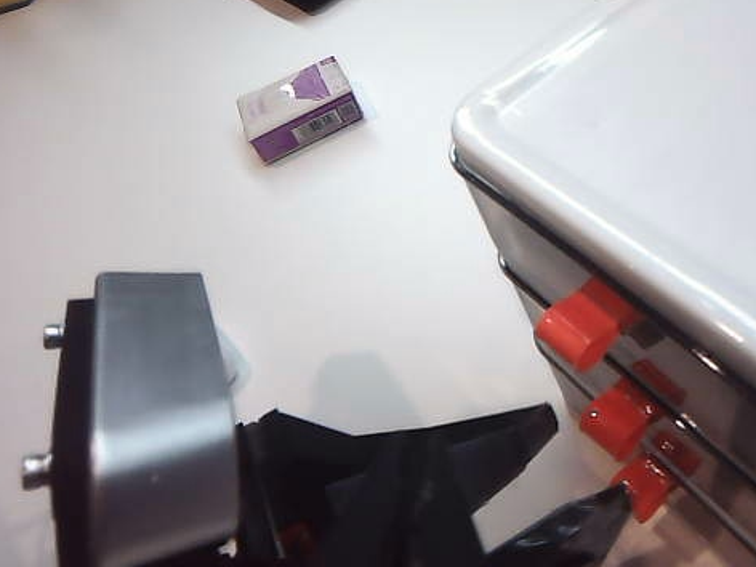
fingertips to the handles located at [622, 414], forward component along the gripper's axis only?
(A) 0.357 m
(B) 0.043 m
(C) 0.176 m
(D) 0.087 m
D
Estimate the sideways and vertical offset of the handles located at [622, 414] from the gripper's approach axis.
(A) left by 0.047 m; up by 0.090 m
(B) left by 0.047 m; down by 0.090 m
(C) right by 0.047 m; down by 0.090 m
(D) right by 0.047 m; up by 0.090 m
C
